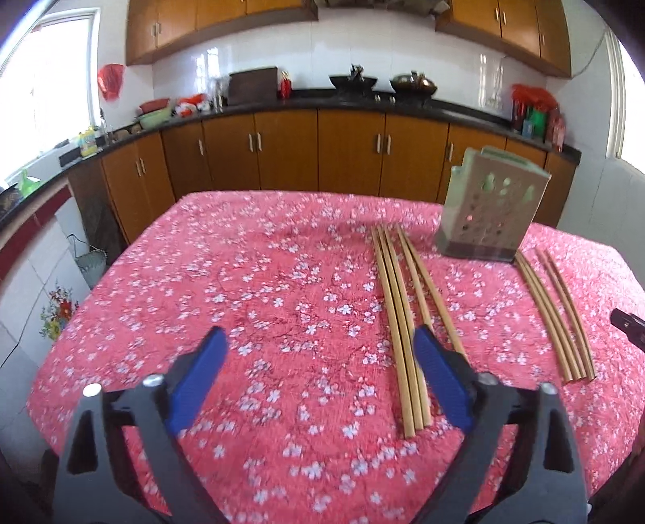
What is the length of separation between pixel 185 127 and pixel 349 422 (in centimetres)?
179.9

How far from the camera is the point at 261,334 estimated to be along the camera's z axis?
8.05 inches

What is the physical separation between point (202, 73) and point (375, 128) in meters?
1.628

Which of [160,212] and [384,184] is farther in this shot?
[160,212]

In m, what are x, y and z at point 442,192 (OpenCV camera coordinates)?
(0.753, -0.444, 1.375)

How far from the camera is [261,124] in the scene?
1.262 m

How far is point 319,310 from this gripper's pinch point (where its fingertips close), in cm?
9.7

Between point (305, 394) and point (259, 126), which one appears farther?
point (259, 126)

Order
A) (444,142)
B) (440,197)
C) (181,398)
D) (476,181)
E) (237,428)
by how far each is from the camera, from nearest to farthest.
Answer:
(181,398) → (237,428) → (476,181) → (444,142) → (440,197)

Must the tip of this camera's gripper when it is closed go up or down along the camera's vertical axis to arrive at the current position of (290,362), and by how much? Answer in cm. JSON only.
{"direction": "down", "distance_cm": 4.4}

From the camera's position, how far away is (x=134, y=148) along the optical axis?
44.01 inches

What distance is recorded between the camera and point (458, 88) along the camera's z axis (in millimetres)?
1332

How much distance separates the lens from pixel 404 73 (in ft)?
4.437

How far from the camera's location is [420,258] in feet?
0.930

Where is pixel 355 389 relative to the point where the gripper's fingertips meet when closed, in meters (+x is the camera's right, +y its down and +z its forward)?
(0.026, 0.059, 0.036)

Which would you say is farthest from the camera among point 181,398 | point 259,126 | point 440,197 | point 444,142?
point 440,197

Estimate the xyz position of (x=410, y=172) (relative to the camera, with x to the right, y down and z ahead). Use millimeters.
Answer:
(531, -536, 1335)

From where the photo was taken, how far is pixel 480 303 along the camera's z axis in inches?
8.94

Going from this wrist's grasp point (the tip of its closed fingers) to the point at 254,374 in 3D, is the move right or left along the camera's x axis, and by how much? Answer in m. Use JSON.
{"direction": "left", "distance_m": 0.051}

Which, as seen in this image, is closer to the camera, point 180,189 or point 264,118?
point 264,118

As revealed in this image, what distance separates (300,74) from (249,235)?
1801 millimetres

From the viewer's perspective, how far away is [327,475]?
11.5 cm

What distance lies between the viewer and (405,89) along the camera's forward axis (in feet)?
3.924

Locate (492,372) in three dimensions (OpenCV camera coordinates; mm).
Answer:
(151, 96, 164)

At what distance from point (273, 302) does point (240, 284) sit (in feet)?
0.160

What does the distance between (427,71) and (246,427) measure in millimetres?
2107

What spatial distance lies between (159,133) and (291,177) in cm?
106.8
